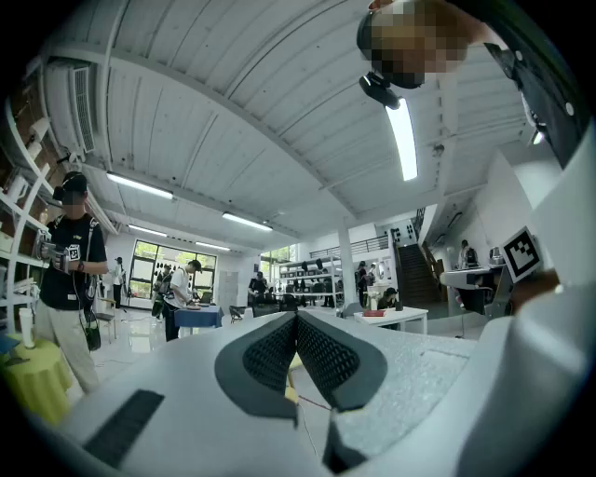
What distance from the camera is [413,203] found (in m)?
2.648

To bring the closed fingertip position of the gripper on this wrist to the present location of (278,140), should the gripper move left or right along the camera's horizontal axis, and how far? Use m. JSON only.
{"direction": "left", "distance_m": 0.249}

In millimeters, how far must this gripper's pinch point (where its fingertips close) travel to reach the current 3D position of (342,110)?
1909

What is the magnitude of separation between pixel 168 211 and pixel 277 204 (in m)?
2.940

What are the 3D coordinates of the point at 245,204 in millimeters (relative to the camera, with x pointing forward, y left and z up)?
(2968, 1176, 763)

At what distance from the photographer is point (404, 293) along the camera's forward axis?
5.574 meters

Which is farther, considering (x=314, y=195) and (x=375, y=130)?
(x=314, y=195)

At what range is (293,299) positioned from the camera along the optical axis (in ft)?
8.171

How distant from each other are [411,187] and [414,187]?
4.03 inches

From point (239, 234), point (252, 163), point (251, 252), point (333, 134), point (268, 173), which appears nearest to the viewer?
point (333, 134)

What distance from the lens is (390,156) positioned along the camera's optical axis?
1.742 m

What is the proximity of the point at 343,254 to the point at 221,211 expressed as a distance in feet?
10.066

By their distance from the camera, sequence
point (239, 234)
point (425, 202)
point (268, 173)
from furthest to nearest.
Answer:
point (239, 234)
point (425, 202)
point (268, 173)

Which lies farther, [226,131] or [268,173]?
[268,173]

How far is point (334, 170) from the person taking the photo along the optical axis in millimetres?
2109

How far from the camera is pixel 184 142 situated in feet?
4.518

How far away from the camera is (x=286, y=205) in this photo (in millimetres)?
3098

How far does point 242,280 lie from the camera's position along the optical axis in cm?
624.4

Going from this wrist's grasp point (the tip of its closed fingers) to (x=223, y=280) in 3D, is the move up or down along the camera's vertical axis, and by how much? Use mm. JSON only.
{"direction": "down", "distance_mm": 1802}

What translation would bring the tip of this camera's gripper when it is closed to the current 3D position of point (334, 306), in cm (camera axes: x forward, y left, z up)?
(263.3, -75.6, -138.3)

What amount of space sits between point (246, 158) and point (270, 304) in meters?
2.335

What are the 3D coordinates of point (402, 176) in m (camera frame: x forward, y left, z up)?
(1.607, -1.454, 0.870)

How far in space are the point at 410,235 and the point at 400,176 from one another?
7.640 metres

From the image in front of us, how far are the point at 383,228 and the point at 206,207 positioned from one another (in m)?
9.610

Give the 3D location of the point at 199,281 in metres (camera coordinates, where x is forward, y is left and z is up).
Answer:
(5.362, 4.372, -1.912)

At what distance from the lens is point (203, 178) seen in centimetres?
208.5

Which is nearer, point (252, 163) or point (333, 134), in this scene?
point (333, 134)
